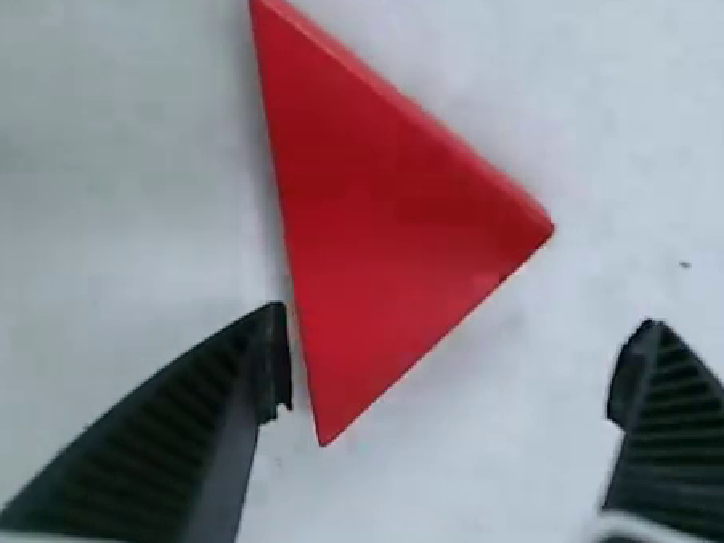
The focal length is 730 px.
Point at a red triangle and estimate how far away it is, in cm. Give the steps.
Location: (386, 163)
Edge pixels: (282, 215), (506, 178)
Size in pixels = sqrt((506 - 282)^2 + (215 - 178)^2) = 227 px
Actual size ≈ 4.0 cm
Distance from the camera = focal length * actual size / size in pixels = 730 * 4.0 / 227 = 12.9 cm
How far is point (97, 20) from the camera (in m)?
0.13
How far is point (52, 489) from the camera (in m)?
0.09
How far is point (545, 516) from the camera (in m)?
0.18
